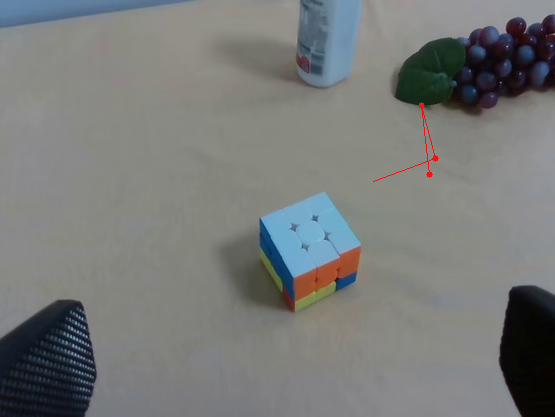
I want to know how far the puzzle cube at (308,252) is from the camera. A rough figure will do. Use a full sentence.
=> The camera sees the puzzle cube at (308,252) at a depth of 359 mm.
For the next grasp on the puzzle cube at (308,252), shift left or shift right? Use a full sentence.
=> To bring the tool in line with the puzzle cube at (308,252), nudge it right.
